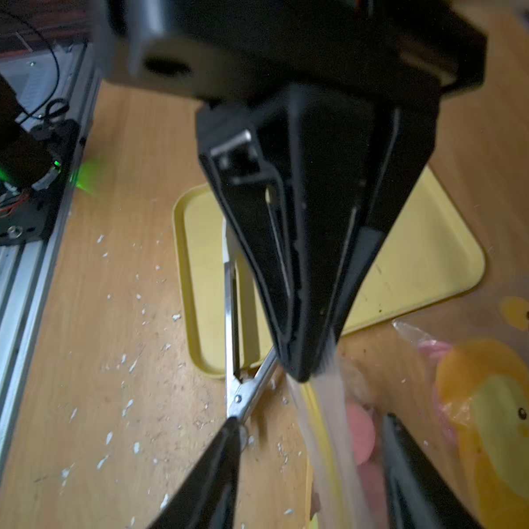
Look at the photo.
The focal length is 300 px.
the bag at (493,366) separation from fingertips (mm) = 197
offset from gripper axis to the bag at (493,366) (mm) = right 144; down 81
